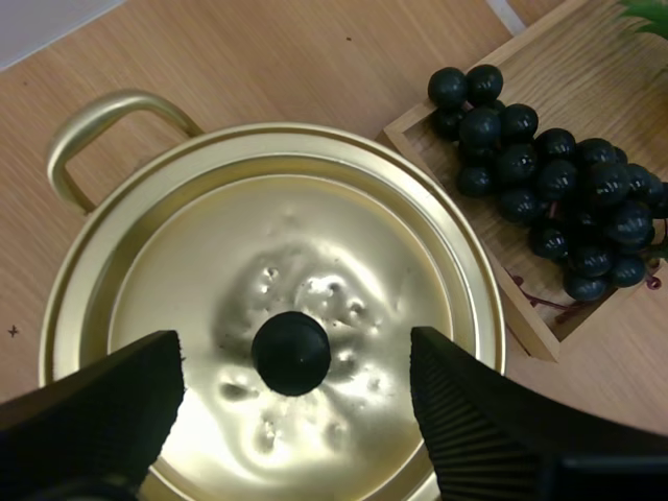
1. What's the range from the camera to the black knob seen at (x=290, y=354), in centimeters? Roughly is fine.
around 14 centimeters
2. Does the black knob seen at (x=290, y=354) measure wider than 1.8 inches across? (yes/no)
no
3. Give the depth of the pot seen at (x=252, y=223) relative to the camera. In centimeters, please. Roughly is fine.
around 16 centimeters
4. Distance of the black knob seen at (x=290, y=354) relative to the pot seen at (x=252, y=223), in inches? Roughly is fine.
around 2 inches
